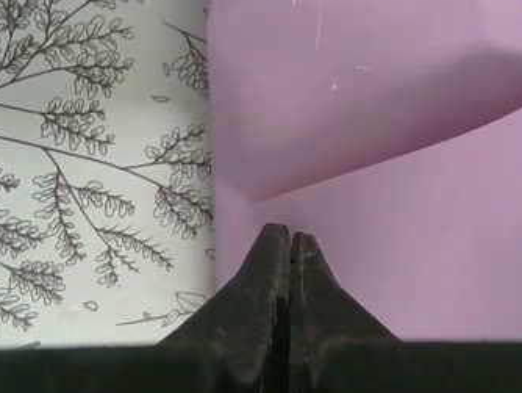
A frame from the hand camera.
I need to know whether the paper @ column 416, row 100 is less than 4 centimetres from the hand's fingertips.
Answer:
No.
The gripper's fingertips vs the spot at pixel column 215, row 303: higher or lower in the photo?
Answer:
Higher.
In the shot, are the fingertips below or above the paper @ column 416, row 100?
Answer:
Below.
